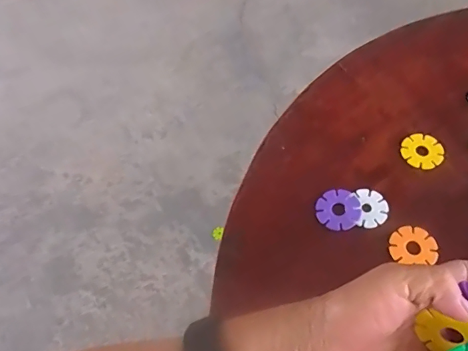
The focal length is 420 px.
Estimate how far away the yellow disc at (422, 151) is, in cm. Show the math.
Edge pixels: (399, 151), (445, 151)
Physical size ≈ 4.8 cm
Apparent size = 445 − 399 = 46 px
Depth = focal length × physical size ÷ apparent size = 420 × 4.8 ÷ 46 = 43.8 cm
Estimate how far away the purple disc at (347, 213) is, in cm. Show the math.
Edge pixels: (315, 210), (361, 210)
Physical size ≈ 4.6 cm
Apparent size = 361 − 315 = 46 px
Depth = focal length × physical size ÷ apparent size = 420 × 4.6 ÷ 46 = 42.0 cm
